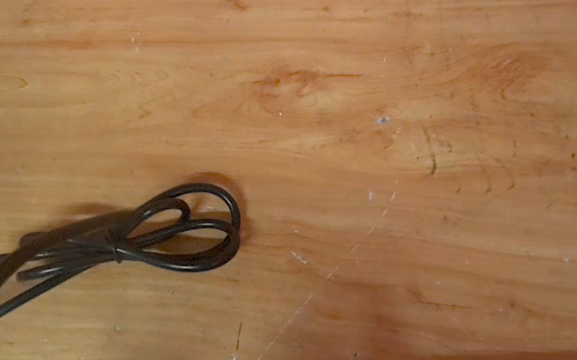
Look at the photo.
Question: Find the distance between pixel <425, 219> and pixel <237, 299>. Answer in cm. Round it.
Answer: 10cm

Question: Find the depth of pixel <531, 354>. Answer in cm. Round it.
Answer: 18cm

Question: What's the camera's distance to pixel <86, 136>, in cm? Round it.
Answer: 23cm

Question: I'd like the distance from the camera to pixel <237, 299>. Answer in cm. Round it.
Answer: 19cm

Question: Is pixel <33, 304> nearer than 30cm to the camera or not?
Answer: yep

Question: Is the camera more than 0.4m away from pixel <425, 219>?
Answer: nope

